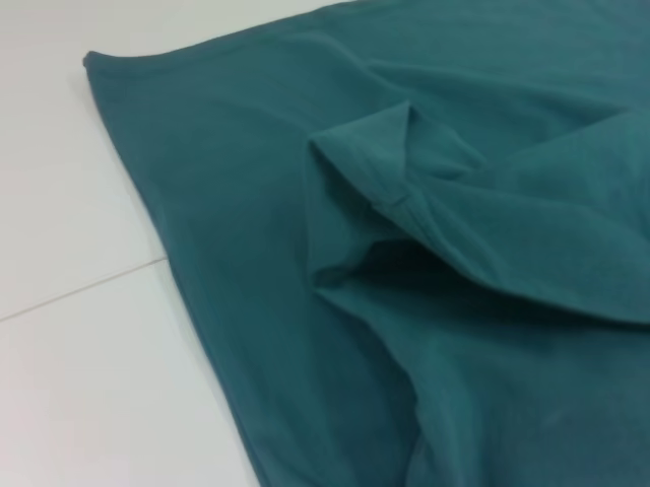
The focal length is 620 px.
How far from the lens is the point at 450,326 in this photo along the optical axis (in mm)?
269

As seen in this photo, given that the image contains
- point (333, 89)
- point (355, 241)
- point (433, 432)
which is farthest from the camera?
point (333, 89)

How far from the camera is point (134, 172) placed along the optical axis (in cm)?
36.8

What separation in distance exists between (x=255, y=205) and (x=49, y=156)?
14.5 centimetres

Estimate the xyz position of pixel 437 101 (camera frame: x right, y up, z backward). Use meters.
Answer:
(0.075, 0.093, -0.393)

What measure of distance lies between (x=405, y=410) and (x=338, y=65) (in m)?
0.27

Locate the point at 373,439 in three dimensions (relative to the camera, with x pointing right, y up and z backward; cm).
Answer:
(2.1, -7.3, -23.7)

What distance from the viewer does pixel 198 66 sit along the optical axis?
45.3 cm

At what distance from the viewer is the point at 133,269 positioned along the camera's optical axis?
31.2 cm

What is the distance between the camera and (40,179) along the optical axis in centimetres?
37.1

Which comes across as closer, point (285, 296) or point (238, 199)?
point (285, 296)

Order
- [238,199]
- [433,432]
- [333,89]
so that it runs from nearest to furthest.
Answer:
1. [433,432]
2. [238,199]
3. [333,89]

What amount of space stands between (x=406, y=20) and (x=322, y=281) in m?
0.28

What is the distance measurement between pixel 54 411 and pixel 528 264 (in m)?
0.21

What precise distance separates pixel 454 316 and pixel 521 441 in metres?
0.06

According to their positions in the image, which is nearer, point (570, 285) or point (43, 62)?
point (570, 285)

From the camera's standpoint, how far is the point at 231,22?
495mm

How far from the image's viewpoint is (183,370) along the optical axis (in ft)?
0.88

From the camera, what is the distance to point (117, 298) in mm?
299

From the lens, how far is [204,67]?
1.478ft

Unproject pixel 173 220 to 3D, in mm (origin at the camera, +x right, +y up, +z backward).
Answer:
(-78, 15, -334)

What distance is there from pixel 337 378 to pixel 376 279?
0.183ft
